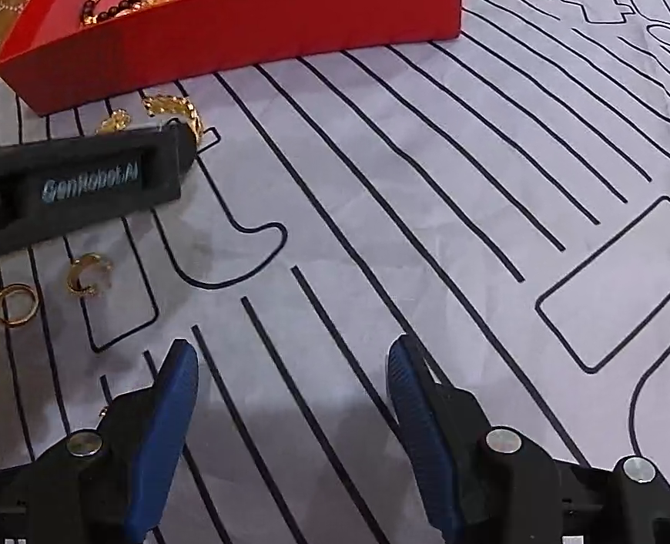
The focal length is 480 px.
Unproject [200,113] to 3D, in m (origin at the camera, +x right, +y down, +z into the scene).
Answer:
(-0.060, -0.071, 0.200)

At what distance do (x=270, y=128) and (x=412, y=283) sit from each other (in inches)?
3.53

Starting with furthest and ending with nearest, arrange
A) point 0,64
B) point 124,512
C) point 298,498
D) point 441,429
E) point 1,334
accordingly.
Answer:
point 0,64 > point 1,334 > point 298,498 > point 441,429 > point 124,512

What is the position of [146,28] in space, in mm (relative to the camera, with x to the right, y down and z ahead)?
(-84, -109, 183)

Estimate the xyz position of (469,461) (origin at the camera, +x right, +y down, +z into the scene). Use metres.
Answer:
(0.024, 0.033, 0.077)

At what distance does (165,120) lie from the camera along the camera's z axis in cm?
20.3

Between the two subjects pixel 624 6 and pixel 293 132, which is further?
pixel 624 6

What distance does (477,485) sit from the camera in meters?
0.073

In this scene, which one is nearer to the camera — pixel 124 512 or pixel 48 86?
pixel 124 512

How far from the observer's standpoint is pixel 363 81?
7.66 inches

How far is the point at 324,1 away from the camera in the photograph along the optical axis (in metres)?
0.179

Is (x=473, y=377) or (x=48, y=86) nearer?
(x=473, y=377)

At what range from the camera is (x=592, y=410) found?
0.118 m

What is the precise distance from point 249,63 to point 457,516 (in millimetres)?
209

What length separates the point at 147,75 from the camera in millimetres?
211

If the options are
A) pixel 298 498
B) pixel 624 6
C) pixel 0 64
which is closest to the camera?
pixel 298 498

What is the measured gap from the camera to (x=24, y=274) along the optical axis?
0.169m

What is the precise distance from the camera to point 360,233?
157 millimetres

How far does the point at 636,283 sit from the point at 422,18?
141 millimetres

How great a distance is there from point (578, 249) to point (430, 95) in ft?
0.289

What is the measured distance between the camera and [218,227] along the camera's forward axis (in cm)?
16.6

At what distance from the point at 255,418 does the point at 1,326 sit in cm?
11.5

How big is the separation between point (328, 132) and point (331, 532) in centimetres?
14.1
